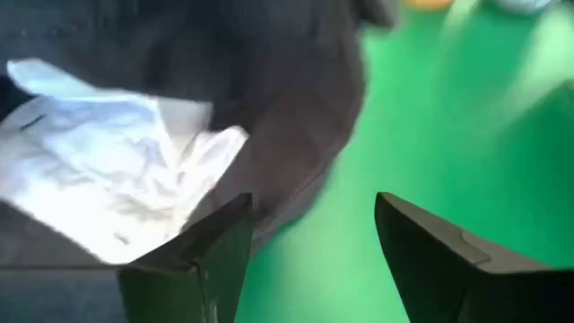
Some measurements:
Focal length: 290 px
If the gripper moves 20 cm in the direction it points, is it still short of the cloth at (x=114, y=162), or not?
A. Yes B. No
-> B
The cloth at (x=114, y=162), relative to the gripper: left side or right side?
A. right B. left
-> B
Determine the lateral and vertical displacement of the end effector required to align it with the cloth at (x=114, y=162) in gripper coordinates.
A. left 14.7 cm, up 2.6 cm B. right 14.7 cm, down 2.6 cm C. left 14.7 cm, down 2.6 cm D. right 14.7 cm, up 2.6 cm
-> C
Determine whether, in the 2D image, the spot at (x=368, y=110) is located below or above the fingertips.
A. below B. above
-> B
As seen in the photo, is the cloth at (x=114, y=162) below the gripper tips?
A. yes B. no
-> B
